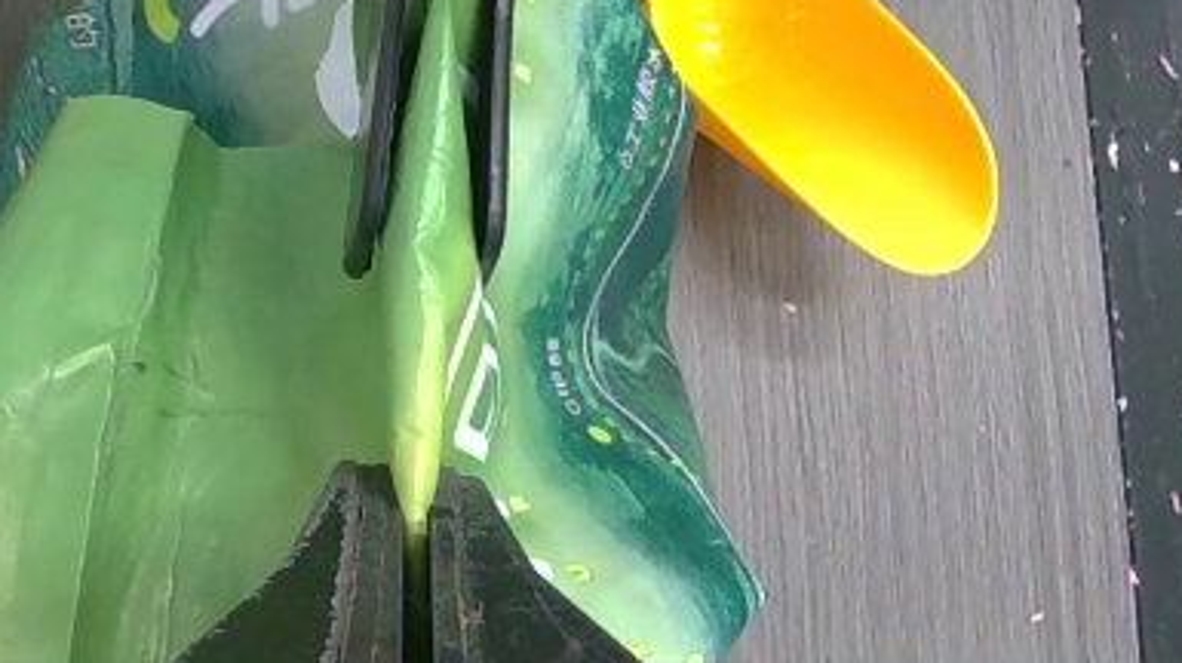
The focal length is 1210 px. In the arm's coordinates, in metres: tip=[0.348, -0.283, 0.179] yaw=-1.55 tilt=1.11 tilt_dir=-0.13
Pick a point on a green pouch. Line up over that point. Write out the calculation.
Green pouch: pixel (151, 366)
Where the gripper would land: (233, 555)
Gap right in the image ≈ -0.031 m
Gap up in the image ≈ 0.018 m
Image right, in the arm's axes = (cos(yaw), sin(yaw)) = (cos(-1.55), sin(-1.55)) = (0.021, -1.000)
Image up, in the arm's axes = (-sin(yaw), cos(yaw)) = (1.000, 0.021)
Move = gap right × image right + gap up × image up = -0.031 × (0.021, -1.000) + 0.018 × (1.000, 0.021) = (0.017, 0.031) m
Goal = tip + move = (0.348, -0.283) + (0.017, 0.031) = (0.365, -0.252) m
Length of the move = √(0.017² + 0.031²) = 0.035 m
Lined up before the move (within 0.02 m)? 0.035 ≥ 0.02, so no
